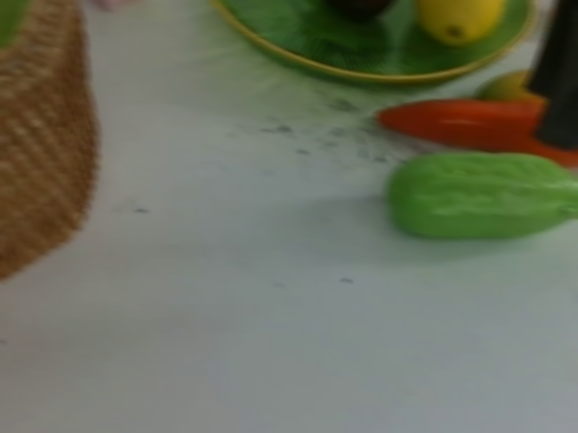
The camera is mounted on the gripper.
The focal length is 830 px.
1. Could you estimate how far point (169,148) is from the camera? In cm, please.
52.1
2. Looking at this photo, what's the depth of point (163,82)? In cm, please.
55.1
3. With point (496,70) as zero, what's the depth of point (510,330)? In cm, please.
-12.2
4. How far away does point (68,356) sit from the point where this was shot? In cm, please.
42.8
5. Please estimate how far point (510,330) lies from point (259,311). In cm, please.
13.9
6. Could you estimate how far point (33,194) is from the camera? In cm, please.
42.3
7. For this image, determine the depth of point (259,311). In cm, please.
45.6
